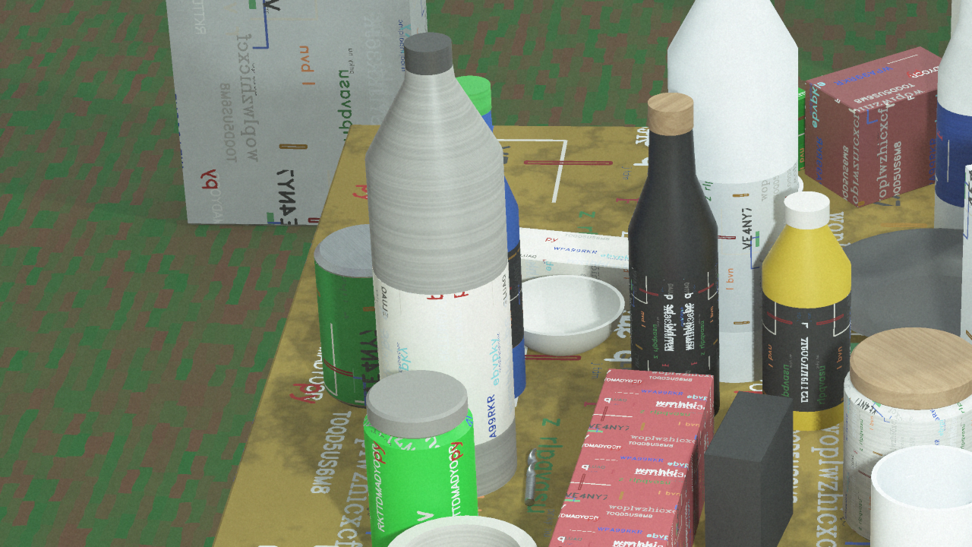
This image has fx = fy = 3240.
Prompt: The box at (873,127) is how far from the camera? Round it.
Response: roughly 245 cm

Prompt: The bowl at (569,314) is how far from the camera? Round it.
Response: roughly 233 cm

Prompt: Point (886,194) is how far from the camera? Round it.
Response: roughly 248 cm

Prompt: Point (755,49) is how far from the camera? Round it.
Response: roughly 214 cm

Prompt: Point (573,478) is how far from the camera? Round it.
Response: roughly 202 cm

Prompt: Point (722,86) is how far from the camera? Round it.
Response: roughly 214 cm

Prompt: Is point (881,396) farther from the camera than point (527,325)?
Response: no

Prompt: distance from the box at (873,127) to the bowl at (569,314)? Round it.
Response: roughly 30 cm

